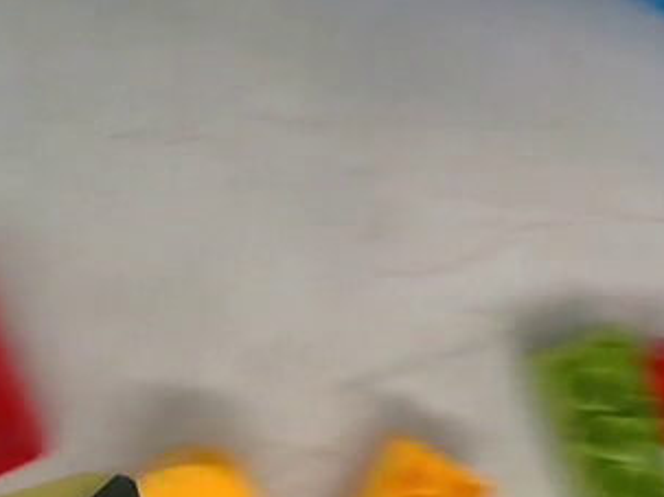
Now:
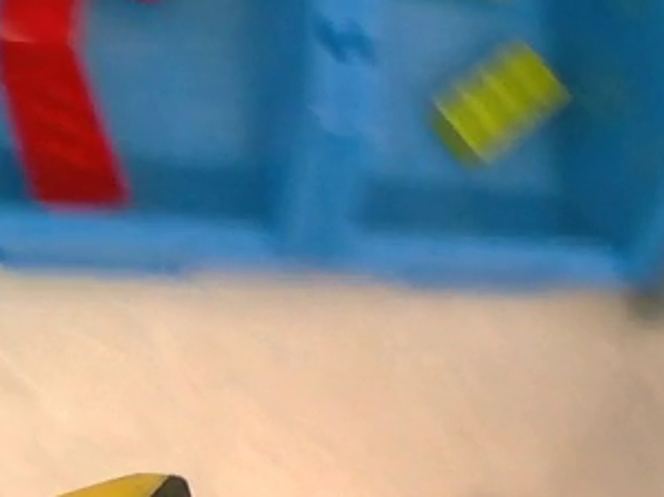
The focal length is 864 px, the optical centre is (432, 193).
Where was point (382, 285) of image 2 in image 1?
[623, 17]
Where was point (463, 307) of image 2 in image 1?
out of view
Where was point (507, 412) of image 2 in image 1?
out of view
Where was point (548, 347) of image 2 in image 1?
out of view
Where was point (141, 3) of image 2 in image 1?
out of view
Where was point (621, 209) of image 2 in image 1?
out of view
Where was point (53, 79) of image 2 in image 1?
out of view
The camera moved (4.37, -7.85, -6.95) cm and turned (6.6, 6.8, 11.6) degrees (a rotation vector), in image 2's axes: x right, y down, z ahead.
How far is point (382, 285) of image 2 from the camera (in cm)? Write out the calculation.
In image 1: (623, 17)
Lens distortion: small
Without the rotation = (623, 17) rotated by (-6.6, -6.8, -11.6) degrees = (488, 97)
Shift in y = 97 − 285 = -188 px
Pixels from centre = 97 − 193 = -96 px
Depth = (focal length × move down − pixels from centre × move ahead) / shift = (864 × (-7.85) − (-96) × (-6.95)) / (-188) = (-6782.4 − 667.2) / (-188) = -7449.6 / (-188) = 39.6 cm
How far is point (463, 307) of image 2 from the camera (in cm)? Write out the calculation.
In image 1: out of view, so can't triangulate
Depth ≈ 40.4 cm
